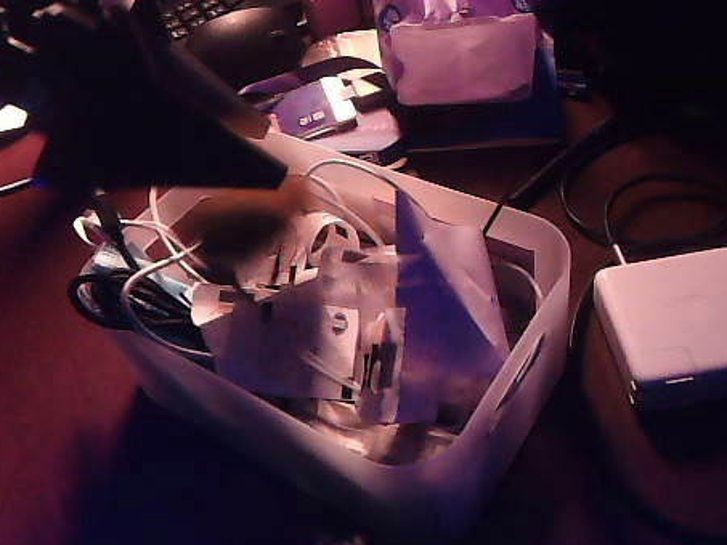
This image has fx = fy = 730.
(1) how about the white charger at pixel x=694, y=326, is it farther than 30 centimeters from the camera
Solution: yes
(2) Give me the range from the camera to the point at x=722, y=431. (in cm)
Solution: 35.0 centimeters
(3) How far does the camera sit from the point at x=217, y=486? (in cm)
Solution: 38.6 centimeters
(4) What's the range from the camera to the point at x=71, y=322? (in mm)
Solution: 480 millimeters
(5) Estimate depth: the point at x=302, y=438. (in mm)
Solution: 310 millimeters
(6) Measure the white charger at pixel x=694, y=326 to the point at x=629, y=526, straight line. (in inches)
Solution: 4.1 inches
